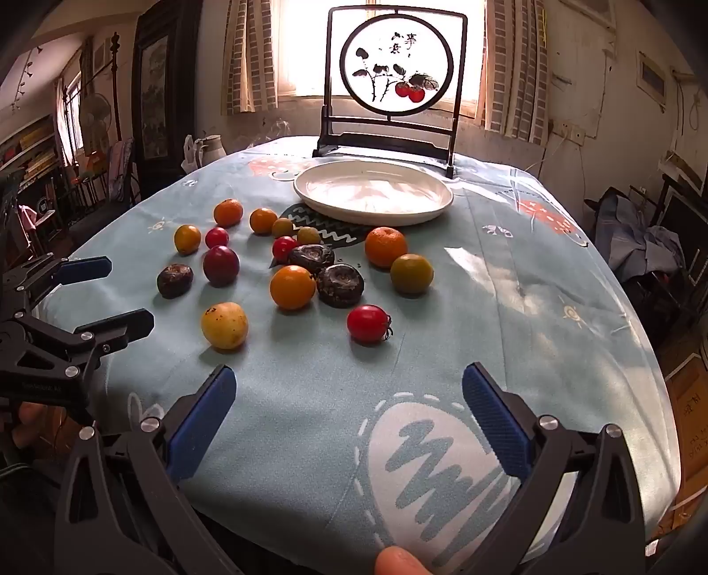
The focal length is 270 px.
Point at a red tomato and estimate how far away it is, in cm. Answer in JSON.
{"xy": [368, 324], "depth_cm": 20.1}
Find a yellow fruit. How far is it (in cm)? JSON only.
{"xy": [225, 325], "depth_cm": 18.5}
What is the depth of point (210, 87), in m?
1.167
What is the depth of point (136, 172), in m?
1.452
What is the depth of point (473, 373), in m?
0.101
